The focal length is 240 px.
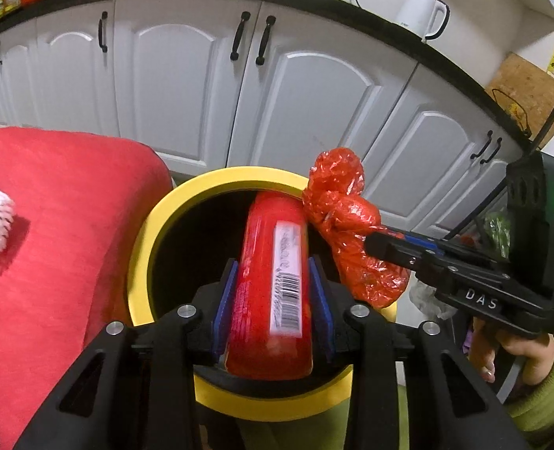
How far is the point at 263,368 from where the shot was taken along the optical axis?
8.3 cm

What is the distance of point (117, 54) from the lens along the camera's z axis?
420 millimetres

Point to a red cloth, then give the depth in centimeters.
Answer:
(62, 234), 11.3 centimeters

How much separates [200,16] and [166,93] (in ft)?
0.771

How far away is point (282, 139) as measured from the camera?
0.636m

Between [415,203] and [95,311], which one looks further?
[415,203]

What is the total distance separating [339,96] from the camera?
1.697 feet

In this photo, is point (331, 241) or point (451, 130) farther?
point (451, 130)

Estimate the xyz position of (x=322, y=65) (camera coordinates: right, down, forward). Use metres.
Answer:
(0.107, -0.360, 0.458)

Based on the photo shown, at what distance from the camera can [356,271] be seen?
0.545ft

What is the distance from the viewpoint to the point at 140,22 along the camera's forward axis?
35.9 centimetres

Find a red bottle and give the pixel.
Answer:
(270, 293)

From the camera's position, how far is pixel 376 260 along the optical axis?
16.0 centimetres

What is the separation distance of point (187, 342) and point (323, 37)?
1.869ft

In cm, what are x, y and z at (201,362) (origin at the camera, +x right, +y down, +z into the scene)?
(-2.3, 4.4, 6.5)

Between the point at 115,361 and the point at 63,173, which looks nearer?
the point at 115,361

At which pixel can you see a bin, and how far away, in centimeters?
[140, 257], 17.9 centimeters

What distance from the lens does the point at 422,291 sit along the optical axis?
2.656ft

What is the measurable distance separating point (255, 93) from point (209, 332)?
0.582m

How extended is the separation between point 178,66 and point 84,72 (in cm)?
34.2

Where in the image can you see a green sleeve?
(546, 391)
